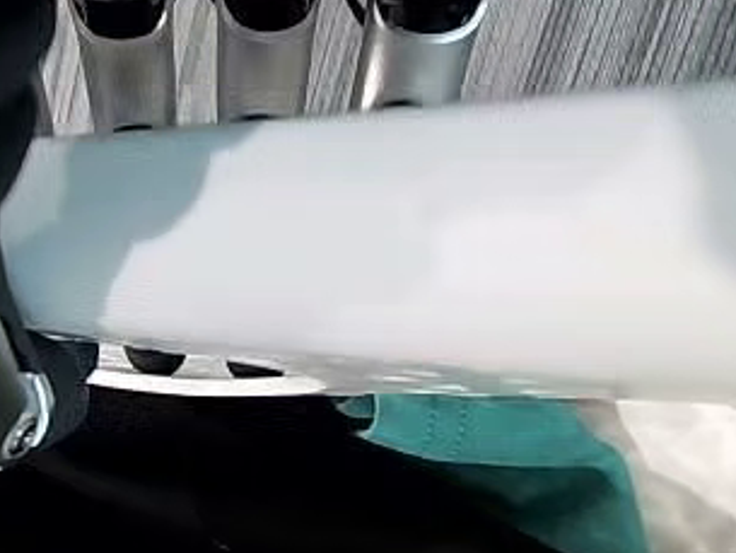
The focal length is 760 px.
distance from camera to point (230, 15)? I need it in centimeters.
approx. 13cm
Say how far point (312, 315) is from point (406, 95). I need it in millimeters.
approx. 78mm
